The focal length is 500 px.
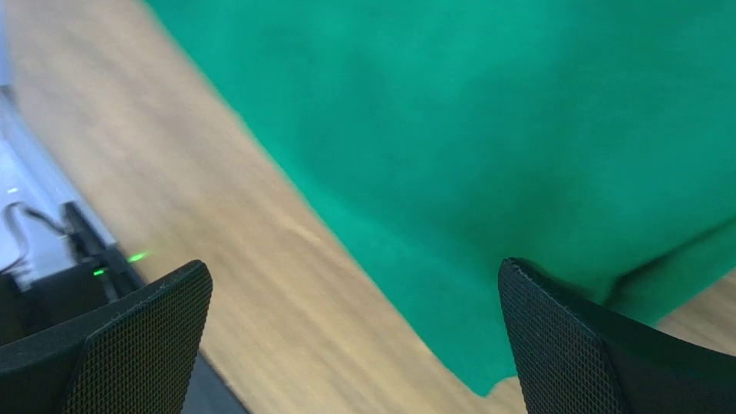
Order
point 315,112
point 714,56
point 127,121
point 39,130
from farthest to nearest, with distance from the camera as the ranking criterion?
1. point 39,130
2. point 127,121
3. point 315,112
4. point 714,56

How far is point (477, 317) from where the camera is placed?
186mm

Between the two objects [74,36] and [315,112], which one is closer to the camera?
[315,112]

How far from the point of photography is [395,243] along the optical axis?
0.668 feet

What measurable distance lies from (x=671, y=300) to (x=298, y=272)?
0.585 ft

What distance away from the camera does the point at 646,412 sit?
70 mm

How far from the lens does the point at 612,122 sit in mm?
131

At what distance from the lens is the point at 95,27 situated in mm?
344

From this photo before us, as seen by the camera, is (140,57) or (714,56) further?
(140,57)

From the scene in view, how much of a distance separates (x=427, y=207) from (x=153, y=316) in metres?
0.102

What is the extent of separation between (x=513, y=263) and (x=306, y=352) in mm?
183

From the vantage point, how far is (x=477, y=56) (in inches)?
5.99

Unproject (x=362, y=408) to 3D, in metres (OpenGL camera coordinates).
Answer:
(-0.003, -0.108, -0.269)

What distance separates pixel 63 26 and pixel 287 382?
0.318 meters

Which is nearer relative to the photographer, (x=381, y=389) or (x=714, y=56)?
(x=714, y=56)

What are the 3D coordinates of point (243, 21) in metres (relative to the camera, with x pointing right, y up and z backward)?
(-0.056, 0.083, -0.223)

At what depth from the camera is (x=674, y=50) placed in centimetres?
11.7

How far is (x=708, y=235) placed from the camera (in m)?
0.126

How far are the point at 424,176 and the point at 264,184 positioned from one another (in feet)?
0.375

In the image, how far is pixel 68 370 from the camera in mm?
81

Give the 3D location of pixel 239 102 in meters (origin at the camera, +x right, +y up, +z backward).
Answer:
(-0.063, 0.051, -0.244)

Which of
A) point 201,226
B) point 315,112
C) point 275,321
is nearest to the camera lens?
point 315,112

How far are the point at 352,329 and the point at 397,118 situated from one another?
120 mm
